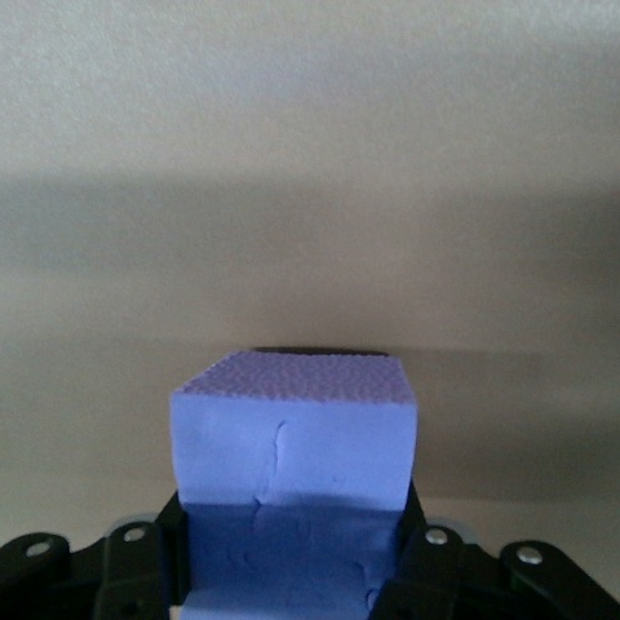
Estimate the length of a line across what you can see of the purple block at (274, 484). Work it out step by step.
True size: about 5.8 cm
Endpoints: (178, 484), (407, 486)
Apparent size = sqrt((407 - 178)^2 + (486 - 484)^2) = 229 px
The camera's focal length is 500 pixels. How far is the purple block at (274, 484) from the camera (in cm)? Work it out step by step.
Distance = focal length * true size / apparent size = 500 * 5.8 / 229 = 12.7 cm
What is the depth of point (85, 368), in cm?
18.9
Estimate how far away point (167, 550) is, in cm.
11.8
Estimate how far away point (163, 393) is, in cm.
19.0
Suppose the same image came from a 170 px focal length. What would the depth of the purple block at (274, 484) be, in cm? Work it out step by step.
Distance = focal length * true size / apparent size = 170 * 5.8 / 229 = 4.3 cm
